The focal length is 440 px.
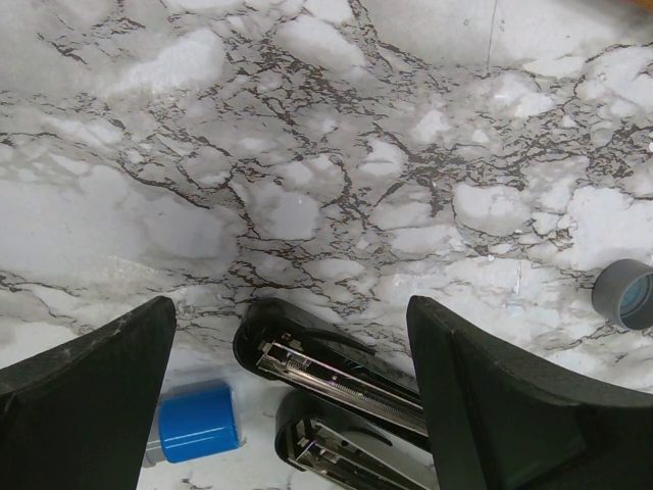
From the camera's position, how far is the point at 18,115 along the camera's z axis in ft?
0.518

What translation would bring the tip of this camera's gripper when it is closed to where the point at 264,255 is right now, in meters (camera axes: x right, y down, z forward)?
(-0.015, -0.016, 0.042)

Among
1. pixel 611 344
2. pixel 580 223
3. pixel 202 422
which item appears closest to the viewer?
pixel 202 422

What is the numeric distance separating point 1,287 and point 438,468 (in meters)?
0.177

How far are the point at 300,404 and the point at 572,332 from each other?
14.8cm

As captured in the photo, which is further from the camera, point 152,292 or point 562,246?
point 562,246

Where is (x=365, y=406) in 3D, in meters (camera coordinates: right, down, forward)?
(0.016, 0.068, 0.186)

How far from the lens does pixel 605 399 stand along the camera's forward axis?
0.212 ft

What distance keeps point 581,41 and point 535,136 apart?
0.041m

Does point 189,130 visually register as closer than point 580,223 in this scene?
Yes

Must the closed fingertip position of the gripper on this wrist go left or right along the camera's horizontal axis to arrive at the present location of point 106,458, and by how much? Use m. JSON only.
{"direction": "left", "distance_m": 0.037}

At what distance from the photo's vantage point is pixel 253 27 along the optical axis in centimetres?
16.4

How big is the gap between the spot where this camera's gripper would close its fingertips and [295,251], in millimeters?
47

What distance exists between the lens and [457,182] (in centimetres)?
19.6

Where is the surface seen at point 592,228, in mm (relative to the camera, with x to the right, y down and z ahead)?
(129, -8, 216)

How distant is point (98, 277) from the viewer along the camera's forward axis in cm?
18.0

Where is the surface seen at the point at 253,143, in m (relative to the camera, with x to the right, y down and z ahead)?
(-0.029, -0.040, 0.176)

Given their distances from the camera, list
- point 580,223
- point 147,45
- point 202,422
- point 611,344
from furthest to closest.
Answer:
point 611,344 → point 580,223 → point 202,422 → point 147,45

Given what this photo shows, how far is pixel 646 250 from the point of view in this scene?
0.226 m

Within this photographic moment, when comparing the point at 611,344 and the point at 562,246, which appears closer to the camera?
the point at 562,246

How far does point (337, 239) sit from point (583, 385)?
0.417 feet

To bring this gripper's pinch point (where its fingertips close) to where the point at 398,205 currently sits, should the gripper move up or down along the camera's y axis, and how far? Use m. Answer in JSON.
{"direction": "up", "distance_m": 0.038}

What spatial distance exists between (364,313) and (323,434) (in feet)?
0.186

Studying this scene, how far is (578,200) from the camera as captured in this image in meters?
0.210

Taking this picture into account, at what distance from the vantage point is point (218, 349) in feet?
0.656

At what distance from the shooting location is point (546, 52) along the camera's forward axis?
186 millimetres

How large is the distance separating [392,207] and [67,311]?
0.478 feet
